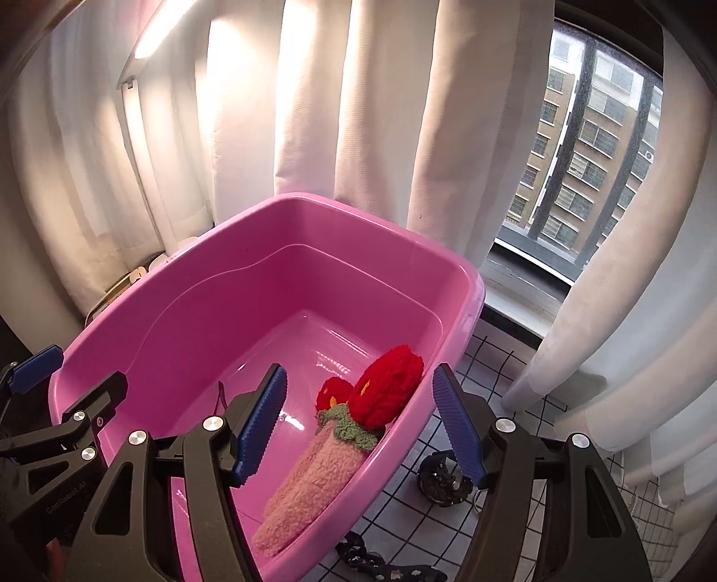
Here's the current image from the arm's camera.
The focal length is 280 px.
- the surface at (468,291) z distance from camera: 8.2 inches
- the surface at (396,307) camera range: 12.0 inches
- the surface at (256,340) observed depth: 14.4 inches
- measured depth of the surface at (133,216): 14.7 inches
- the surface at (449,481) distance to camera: 8.8 inches
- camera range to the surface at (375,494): 4.4 inches
